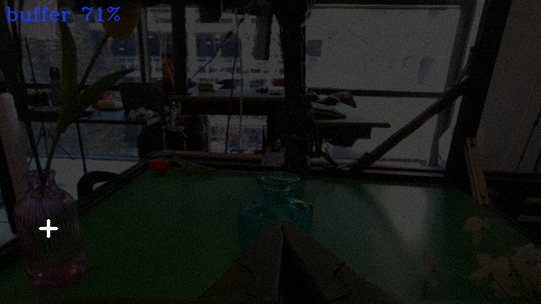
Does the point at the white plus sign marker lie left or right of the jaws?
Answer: left
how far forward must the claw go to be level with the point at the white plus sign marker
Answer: about 208 millimeters
